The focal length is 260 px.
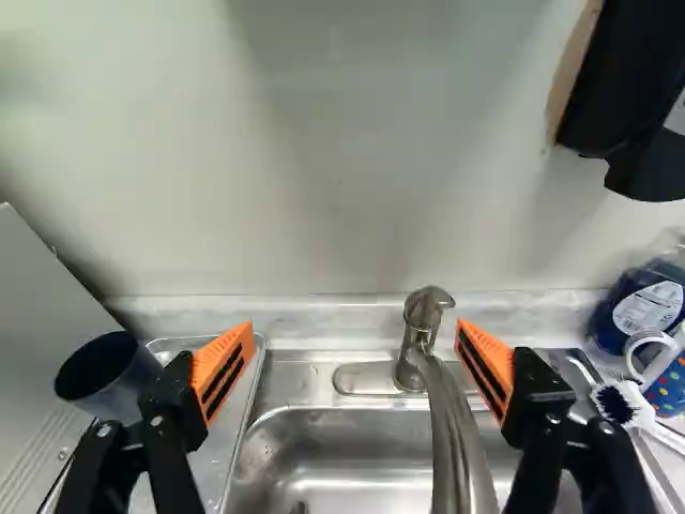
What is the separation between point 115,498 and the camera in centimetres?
8.9

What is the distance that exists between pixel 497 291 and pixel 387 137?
12.58 inches

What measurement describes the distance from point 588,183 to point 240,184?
0.44 meters

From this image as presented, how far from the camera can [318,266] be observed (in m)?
0.42

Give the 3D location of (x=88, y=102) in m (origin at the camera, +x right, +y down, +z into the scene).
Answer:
(-0.292, -0.181, 0.272)

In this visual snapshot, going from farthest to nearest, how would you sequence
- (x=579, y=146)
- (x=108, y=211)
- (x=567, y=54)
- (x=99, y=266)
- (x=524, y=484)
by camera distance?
(x=99, y=266) → (x=108, y=211) → (x=579, y=146) → (x=567, y=54) → (x=524, y=484)

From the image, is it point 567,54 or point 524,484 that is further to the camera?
point 567,54

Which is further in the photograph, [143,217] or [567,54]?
[143,217]

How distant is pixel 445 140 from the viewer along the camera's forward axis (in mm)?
293

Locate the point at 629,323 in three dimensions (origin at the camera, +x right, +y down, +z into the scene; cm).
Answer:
(41.2, 8.6, 37.2)

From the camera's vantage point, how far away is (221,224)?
370 millimetres

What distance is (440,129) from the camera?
286 millimetres

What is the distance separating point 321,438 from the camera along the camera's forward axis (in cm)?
45.2

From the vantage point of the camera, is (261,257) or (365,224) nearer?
(365,224)

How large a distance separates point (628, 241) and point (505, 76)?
0.32 m

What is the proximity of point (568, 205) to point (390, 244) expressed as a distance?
241mm

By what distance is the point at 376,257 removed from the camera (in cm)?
40.3

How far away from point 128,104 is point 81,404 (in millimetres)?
329

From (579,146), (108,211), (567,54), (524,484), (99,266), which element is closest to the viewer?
(524,484)

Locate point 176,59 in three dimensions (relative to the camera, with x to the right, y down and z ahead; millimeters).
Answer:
(-176, -206, 250)

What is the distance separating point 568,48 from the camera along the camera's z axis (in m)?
0.24

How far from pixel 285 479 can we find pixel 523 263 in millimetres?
561

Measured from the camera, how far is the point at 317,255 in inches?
15.87
